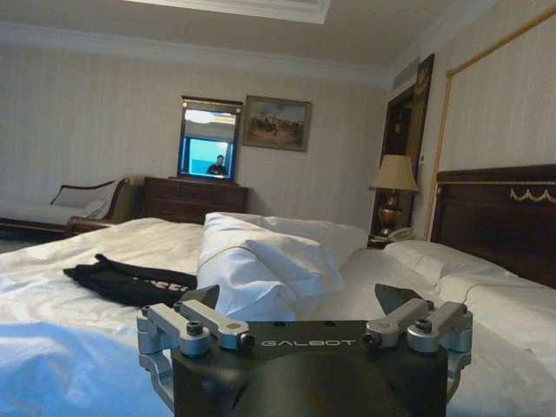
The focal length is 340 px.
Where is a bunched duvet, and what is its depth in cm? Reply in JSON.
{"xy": [261, 265], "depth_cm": 78.4}
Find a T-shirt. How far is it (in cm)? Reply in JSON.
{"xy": [131, 280], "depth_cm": 101.3}
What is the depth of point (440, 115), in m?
2.759
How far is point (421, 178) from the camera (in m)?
2.980
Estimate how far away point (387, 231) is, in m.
3.006
